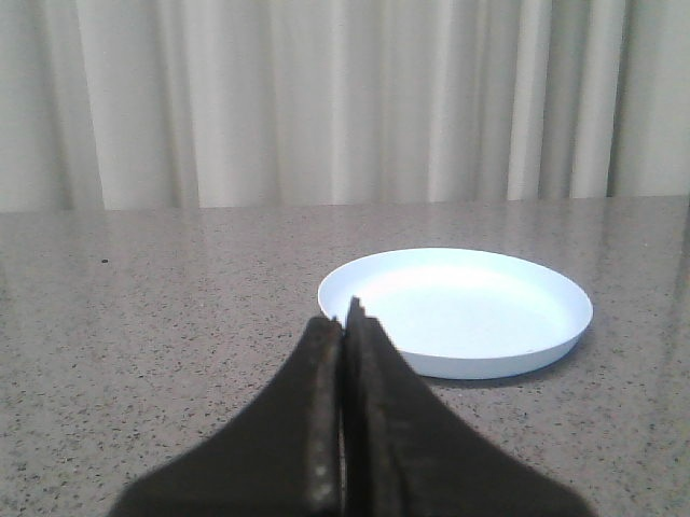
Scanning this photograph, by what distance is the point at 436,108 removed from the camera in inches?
27.47

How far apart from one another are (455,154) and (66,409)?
558 millimetres

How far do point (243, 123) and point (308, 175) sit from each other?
110 mm

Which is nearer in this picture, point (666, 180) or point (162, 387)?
point (162, 387)

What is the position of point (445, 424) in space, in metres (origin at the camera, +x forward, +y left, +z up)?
(0.076, -0.014, -0.027)

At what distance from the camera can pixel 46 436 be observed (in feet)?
0.89

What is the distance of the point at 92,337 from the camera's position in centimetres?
37.3

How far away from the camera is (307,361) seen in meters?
0.10

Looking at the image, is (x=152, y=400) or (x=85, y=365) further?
(x=85, y=365)

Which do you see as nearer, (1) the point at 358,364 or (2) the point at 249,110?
(1) the point at 358,364

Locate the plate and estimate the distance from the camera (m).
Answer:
(464, 310), 0.395 m

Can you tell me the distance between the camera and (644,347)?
13.30 inches

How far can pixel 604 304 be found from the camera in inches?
15.82

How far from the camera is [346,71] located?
2.211 feet

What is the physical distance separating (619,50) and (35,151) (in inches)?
30.41

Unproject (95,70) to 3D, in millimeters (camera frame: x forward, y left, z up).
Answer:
(669, 314, 206)

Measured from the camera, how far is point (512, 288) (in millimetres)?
424

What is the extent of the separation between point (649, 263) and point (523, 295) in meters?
0.15
